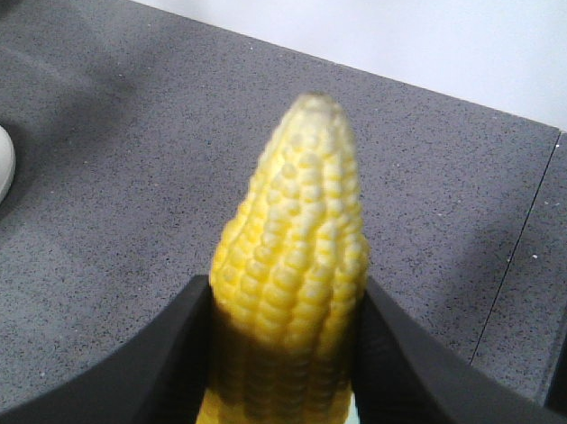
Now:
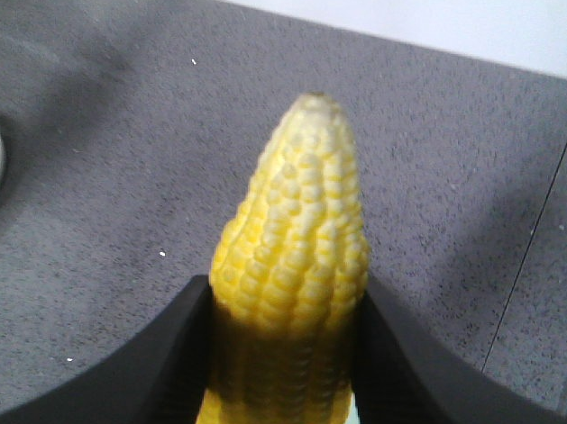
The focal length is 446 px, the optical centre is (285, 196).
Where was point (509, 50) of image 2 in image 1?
[493, 95]
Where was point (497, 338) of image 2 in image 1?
[476, 354]
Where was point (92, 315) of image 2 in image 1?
[96, 319]
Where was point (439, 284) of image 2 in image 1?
[425, 303]
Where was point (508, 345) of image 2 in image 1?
[486, 360]
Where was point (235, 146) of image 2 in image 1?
[240, 166]
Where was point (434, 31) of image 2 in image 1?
[426, 74]
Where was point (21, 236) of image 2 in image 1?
[28, 240]
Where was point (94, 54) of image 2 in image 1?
[106, 72]
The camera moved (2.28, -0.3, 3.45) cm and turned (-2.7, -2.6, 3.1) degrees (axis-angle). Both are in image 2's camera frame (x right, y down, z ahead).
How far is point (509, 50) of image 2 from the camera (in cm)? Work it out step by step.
Same point in image 1: (493, 95)
Lens distortion: small
With the camera's turn undone = (493, 95) rotated by (2.7, 2.6, -3.1) degrees = (514, 58)
Shift in y = 58 - 50 = 8 px, too small to triangulate
Depth by eye ≈ 44.8 cm
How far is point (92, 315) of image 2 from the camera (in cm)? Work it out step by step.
Same point in image 1: (96, 319)
Lens distortion: small
With the camera's turn undone = (96, 319) rotated by (2.7, 2.6, -3.1) degrees = (128, 304)
Shift in x = 128 - 92 = 36 px
Pixels from centre = 128 - 285 = -157 px
Depth = (focal length × move right - pixels from centre × move ahead) / shift = (446 × 2.28 - (-157) × 3.45) / 36 = (1016.88 - (-541.65)) / 36 = 1558.53 / 36 = 43.3 cm
